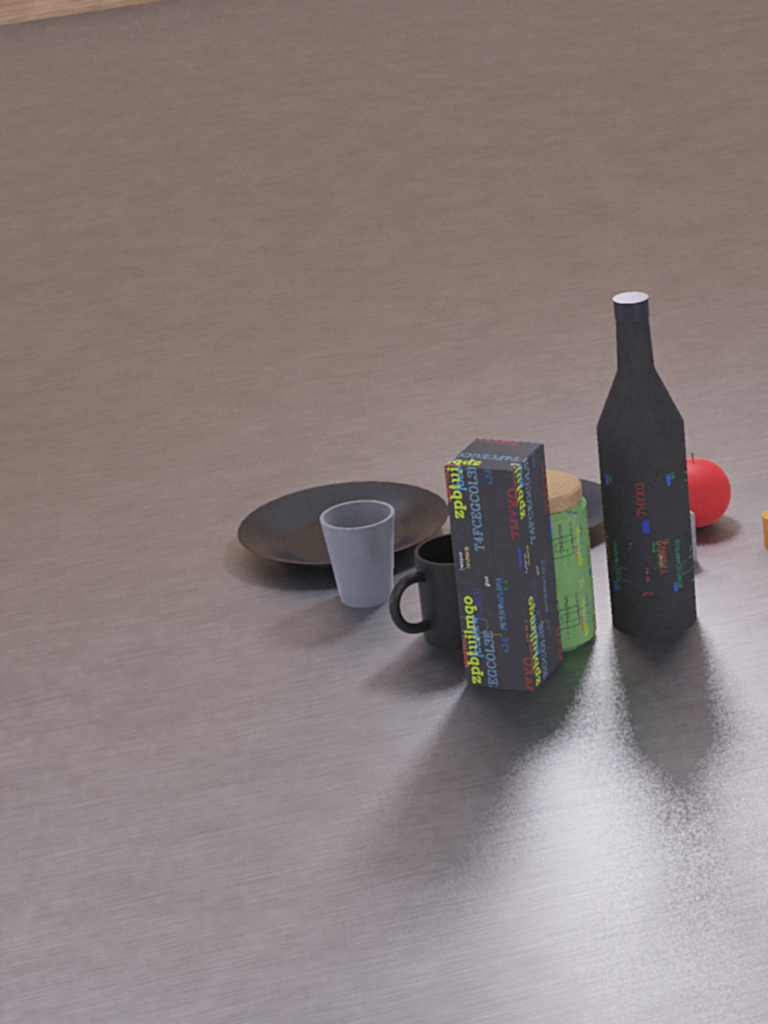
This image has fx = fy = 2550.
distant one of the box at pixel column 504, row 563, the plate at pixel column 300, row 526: The plate.
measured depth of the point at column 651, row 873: 1.9m.
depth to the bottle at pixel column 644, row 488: 2.2m.
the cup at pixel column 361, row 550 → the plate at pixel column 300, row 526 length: 0.2m.
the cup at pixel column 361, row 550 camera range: 2.3m.
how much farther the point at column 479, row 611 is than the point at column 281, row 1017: 0.4m.
